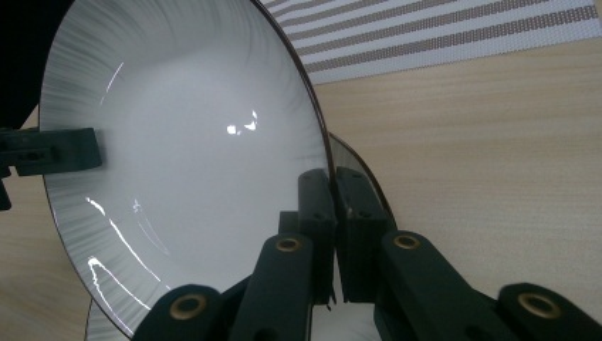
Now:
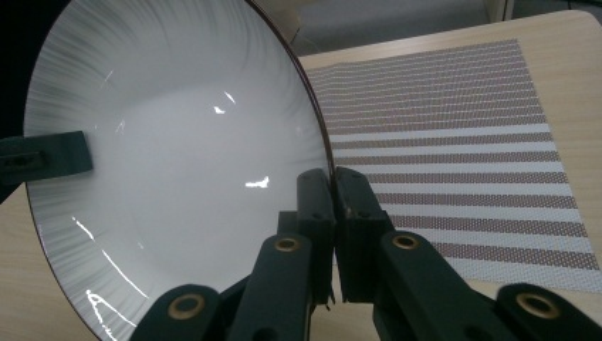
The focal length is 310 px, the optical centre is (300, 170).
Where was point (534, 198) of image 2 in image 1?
out of view
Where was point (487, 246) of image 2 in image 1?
[480, 30]
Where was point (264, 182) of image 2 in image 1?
out of view
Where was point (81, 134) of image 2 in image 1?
moved
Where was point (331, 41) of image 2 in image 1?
out of view
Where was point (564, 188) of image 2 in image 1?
out of view
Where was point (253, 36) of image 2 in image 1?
moved
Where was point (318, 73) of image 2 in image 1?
out of view
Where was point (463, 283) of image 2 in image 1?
on the gripper
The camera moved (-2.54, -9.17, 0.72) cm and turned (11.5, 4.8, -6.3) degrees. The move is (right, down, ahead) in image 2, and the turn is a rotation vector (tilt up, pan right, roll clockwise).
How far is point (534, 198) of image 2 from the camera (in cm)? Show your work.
Match in image 1: out of view, so can't triangulate
Depth: about 23.3 cm
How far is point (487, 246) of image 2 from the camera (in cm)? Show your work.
Match in image 1: (480, 30)
Lens distortion: small
Corrected for the turn = (480, 30) rotated by (-11.5, -4.8, 6.3) degrees = (447, 120)
Disparity in y = 120 - 246 = -126 px
Pixels from centre = 120 - 170 = -50 px
Depth = (focal length * move down - pixels from centre * move ahead) / disparity = (310 * (-9.17) - (-50) * 0.72) / (-126) = (-2842.7 - (-36)) / (-126) = -2806.7 / (-126) = 22.3 cm
